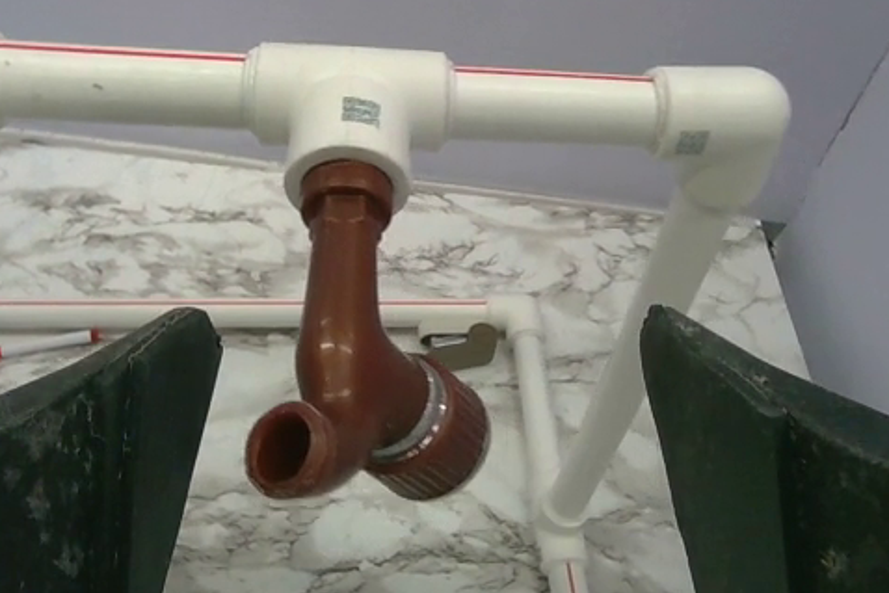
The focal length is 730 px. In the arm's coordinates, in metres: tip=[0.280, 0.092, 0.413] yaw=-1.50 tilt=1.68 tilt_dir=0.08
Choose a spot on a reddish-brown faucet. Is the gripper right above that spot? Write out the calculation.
Reddish-brown faucet: pixel (384, 411)
Where the gripper would land: (408, 473)
Gap right in the picture ~ -0.007 m
Gap up in the picture ~ 0.002 m
Picture right, in the arm's axes = (cos(yaw), sin(yaw)) = (cos(-1.50), sin(-1.50)) = (0.071, -0.997)
Picture up, in the arm's axes = (-sin(yaw), cos(yaw)) = (0.997, 0.071)
Move = gap right * picture right + gap up * picture up = -0.007 * (0.071, -0.997) + 0.002 * (0.997, 0.071) = (0.001, 0.007) m
Target = tip + move = (0.280, 0.092) + (0.001, 0.007) = (0.281, 0.099) m
Distance to move = sqrt(0.001**2 + 0.007**2) = 0.007 m
Lined up (within 0.02 m)? 0.007 < 0.02, so yes
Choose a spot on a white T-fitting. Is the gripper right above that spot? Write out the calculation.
White T-fitting: pixel (333, 103)
Where the gripper would land: (408, 473)
Gap right in the picture ~ -0.029 m
Gap up in the picture ~ 0.087 m
Picture right, in the arm's axes = (cos(yaw), sin(yaw)) = (cos(-1.50), sin(-1.50)) = (0.071, -0.997)
Picture up, in the arm's axes = (-sin(yaw), cos(yaw)) = (0.997, 0.071)
Move = gap right * picture right + gap up * picture up = -0.029 * (0.071, -0.997) + 0.087 * (0.997, 0.071) = (0.085, 0.035) m
Target = tip + move = (0.280, 0.092) + (0.085, 0.035) = (0.365, 0.127) m
Distance to move = sqrt(0.085**2 + 0.035**2) = 0.092 m
Lined up (within 0.02 m)? 0.092 >= 0.02, so no
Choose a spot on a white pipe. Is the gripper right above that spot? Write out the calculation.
White pipe: pixel (685, 244)
Where the gripper would land: (408, 473)
Gap right in the picture ~ 0.108 m
Gap up in the picture ~ 0.116 m
Picture right, in the arm's axes = (cos(yaw), sin(yaw)) = (cos(-1.50), sin(-1.50)) = (0.071, -0.997)
Picture up, in the arm's axes = (-sin(yaw), cos(yaw)) = (0.997, 0.071)
Move = gap right * picture right + gap up * picture up = 0.108 * (0.071, -0.997) + 0.116 * (0.997, 0.071) = (0.123, -0.099) m
Target = tip + move = (0.280, 0.092) + (0.123, -0.099) = (0.403, -0.007) m
Distance to move = sqrt(0.123**2 + (-0.099)**2) = 0.158 m
Lined up (within 0.02 m)? 0.158 >= 0.02, so no
